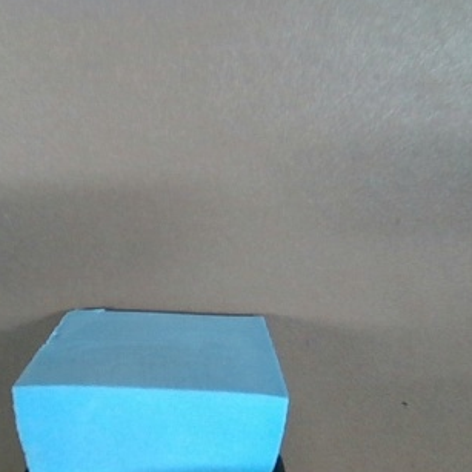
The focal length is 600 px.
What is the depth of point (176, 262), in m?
0.188
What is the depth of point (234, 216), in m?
0.185
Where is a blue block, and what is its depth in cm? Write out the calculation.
Pixel: (152, 412)
Edge pixels: (27, 463), (270, 469)
Size in pixels = √((270 - 27)² + (469 - 463)²) = 243 px
True size ≈ 5.5 cm
Depth = focal length · true size / size in pixels = 600 · 5.5 / 243 = 13.6 cm
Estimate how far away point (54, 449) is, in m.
0.134
